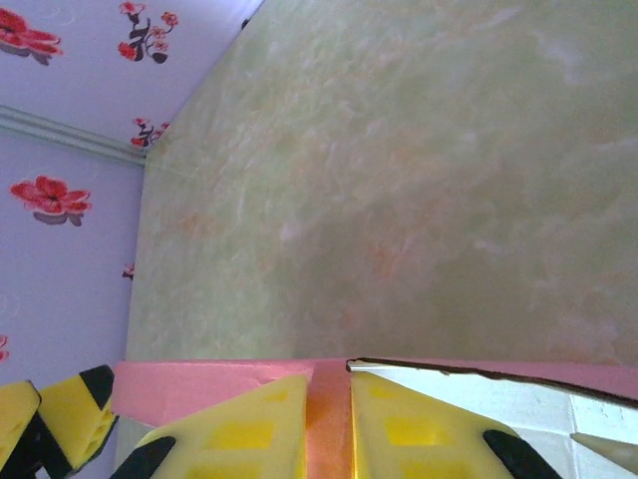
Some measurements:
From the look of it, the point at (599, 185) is 6.5in from the camera.
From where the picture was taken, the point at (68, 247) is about 26.6in away.
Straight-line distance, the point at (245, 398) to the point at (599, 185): 6.7in.
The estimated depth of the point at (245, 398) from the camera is 3.1in.
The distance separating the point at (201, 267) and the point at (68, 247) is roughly 14.2in.
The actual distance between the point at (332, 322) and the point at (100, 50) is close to 20.3in.
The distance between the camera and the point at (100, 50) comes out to 21.0in.
